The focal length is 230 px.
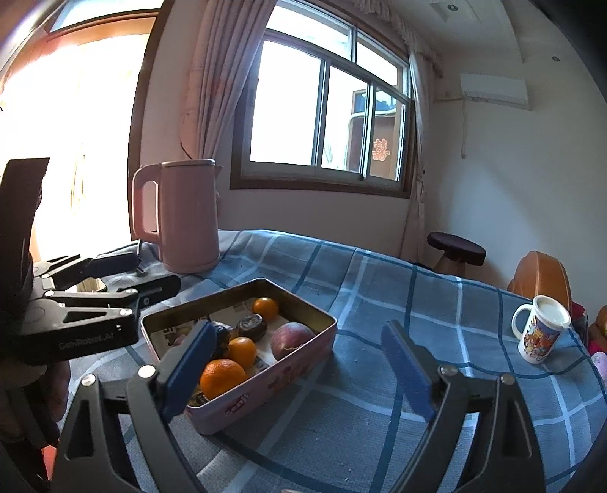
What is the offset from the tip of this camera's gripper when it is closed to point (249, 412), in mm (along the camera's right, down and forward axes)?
(-47, 111, 58)

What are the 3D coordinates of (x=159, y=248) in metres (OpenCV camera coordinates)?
(-0.300, -0.025, 0.444)

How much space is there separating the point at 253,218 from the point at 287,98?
824 millimetres

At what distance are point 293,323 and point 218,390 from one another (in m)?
0.114

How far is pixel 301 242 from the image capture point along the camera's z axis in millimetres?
511

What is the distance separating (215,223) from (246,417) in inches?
15.58

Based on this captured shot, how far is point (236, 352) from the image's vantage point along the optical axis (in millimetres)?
230

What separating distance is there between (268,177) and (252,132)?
0.947 ft

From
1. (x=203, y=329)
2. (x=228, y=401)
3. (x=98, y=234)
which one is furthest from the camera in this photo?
(x=98, y=234)

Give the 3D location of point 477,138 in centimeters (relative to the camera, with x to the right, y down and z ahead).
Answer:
(189.1, -126.0, 161.7)

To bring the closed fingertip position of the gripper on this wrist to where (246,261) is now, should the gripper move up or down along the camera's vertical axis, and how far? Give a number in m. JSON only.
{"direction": "up", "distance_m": 0.032}

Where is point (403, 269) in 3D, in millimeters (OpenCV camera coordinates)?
(211, 19, 424)

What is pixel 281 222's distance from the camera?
1.439m

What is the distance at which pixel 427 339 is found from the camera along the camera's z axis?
30.5cm

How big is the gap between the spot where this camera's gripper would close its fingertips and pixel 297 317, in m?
0.198

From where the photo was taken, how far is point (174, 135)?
892 mm

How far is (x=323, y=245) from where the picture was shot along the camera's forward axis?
1.631 feet

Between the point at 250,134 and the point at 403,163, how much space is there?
1.660m

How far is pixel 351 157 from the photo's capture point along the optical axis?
1740mm

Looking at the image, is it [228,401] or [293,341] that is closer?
[228,401]

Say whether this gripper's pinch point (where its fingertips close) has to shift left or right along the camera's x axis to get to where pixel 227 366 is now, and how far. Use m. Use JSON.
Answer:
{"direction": "left", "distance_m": 0.064}

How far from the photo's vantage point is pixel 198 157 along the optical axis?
3.057 feet

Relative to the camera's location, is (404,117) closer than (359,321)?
No

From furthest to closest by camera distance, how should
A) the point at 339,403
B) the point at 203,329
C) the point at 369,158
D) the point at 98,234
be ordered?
the point at 369,158 → the point at 98,234 → the point at 339,403 → the point at 203,329

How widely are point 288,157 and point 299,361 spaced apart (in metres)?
1.422

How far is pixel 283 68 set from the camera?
1.114 meters
